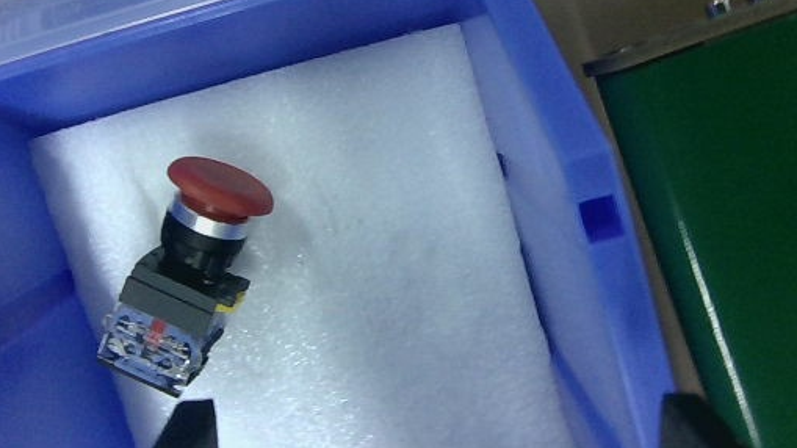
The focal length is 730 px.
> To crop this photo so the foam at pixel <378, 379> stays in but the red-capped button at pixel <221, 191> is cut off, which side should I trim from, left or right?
left
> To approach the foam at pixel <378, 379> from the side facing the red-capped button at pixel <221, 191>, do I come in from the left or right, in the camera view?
left
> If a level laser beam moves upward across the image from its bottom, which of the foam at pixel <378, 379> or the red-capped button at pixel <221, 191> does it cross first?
the foam
